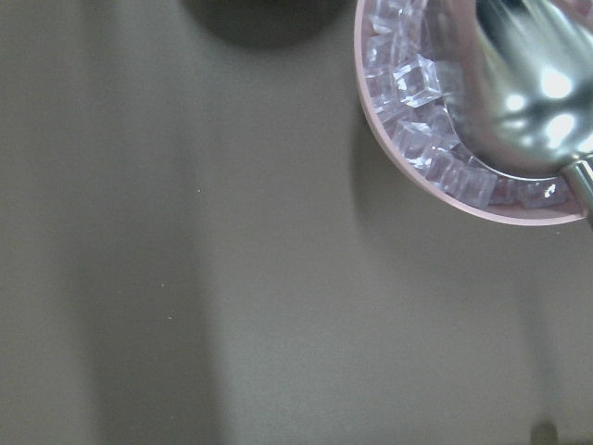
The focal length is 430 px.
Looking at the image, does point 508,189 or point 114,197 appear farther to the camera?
point 114,197

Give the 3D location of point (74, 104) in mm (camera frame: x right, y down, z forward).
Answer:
(-165, -86, 316)

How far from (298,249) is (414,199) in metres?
0.097

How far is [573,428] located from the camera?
337 mm

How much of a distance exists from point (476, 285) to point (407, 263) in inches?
2.25

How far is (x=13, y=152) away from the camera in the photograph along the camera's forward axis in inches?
12.38

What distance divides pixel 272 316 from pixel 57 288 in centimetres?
16.1

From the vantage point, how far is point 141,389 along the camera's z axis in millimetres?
321

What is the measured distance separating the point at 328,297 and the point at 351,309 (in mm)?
20

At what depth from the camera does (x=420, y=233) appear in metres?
0.329

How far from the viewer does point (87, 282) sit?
31.8 cm

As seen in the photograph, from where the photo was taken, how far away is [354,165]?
326 mm

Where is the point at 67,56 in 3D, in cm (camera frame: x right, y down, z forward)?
(-17.0, -12.2, 31.5)

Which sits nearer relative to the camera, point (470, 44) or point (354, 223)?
point (470, 44)

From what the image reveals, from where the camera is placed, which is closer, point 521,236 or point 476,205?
point 476,205

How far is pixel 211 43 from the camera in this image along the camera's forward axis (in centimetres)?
32.0

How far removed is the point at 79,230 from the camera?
0.317 m

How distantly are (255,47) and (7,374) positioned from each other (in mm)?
305

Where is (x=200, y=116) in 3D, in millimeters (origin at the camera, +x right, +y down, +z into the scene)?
(-73, -78, 320)

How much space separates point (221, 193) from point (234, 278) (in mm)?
65

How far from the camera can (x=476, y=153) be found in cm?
25.1
